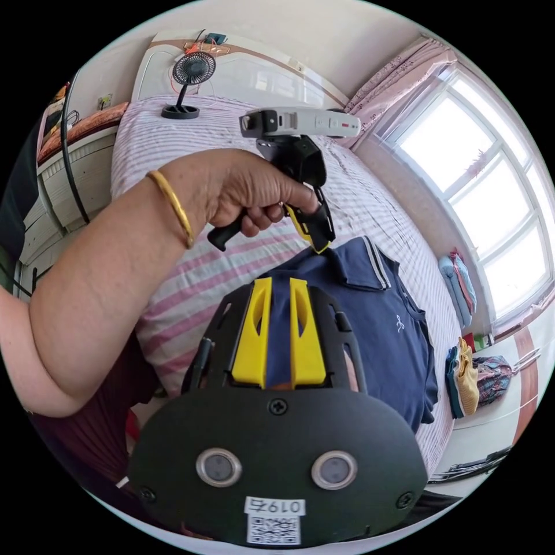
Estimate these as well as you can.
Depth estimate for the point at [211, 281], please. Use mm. about 249 millimetres
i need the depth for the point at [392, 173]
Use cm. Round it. about 166 centimetres
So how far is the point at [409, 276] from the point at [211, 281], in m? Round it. about 0.87 metres
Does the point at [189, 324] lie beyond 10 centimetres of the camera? yes
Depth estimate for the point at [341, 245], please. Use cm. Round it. about 46 centimetres
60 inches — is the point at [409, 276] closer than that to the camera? yes
